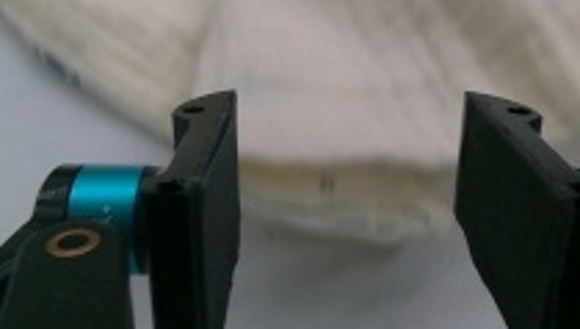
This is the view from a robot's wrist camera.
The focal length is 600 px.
Along the camera's viewing axis, pixel (357,241) is 15 centimetres out.
Along the camera's viewing axis, pixel (42,131) is 16 centimetres out.
Along the camera's viewing axis, pixel (327,236) is 15 centimetres out.
Along the camera's viewing axis, pixel (567,324) is 7 centimetres out.
Along the camera's viewing axis, pixel (352,316) is 15 centimetres out.
